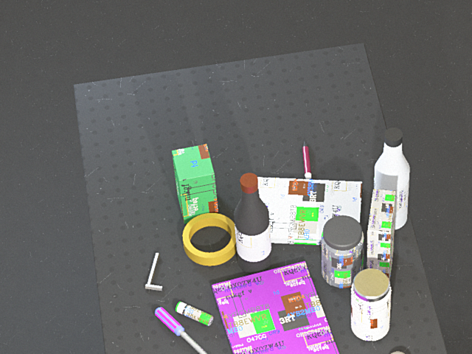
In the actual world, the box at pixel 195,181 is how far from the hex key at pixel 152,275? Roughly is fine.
Just about 0.2 m.

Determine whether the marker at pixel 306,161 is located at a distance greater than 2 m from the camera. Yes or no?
Yes

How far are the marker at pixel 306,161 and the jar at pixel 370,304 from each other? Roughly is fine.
About 0.4 m.

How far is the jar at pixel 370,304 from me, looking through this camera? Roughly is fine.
Somewhere near 2.7 m.

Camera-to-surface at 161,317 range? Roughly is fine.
About 2.8 m from the camera.

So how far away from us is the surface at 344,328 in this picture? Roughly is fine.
Depth: 2.8 m.

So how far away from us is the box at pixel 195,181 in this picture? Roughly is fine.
Its depth is about 2.9 m.

